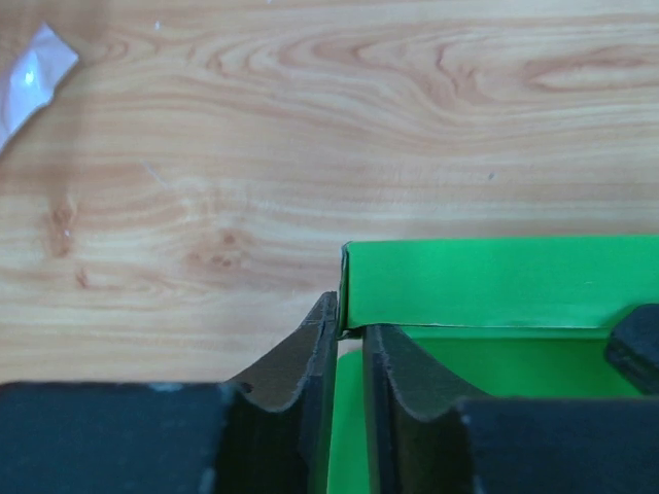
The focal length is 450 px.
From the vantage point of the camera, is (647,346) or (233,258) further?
(233,258)

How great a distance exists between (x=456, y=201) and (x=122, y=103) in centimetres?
17.9

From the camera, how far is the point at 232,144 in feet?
0.724

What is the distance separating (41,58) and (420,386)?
26.6 centimetres

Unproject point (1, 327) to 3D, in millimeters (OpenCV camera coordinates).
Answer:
(-163, 40, 228)

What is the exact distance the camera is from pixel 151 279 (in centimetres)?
21.6

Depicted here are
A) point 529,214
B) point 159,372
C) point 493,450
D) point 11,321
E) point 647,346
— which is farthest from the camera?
point 11,321

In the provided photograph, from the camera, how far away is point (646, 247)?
3.93 inches

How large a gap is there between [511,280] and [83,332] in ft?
0.659

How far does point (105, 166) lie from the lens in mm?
233

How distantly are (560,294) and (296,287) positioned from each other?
0.122 metres

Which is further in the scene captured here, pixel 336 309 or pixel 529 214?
pixel 529 214

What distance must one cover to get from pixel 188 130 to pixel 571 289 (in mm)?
192

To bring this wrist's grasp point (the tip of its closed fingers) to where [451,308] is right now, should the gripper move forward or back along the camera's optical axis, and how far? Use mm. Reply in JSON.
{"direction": "back", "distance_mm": 44}

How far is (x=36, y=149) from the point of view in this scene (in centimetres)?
24.3

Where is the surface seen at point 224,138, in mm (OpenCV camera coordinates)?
(-51, -53, 222)

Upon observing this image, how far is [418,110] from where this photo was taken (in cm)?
20.5

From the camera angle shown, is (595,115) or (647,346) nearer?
(647,346)

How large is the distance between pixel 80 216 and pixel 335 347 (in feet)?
0.597

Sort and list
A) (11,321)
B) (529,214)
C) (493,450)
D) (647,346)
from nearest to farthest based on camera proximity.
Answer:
(493,450), (647,346), (529,214), (11,321)

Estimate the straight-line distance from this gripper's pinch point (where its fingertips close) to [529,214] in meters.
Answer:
0.094

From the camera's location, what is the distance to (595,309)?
0.326 feet

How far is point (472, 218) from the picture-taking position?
19.1cm

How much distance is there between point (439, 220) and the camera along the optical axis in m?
0.194

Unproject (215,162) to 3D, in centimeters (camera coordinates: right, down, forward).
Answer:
(-5.5, -4.1, 22.1)

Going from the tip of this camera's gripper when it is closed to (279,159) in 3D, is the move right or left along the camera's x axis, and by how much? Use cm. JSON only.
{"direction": "left", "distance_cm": 3.0}

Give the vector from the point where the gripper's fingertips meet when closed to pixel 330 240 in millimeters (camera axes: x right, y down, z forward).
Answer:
(-6, -22, 53)
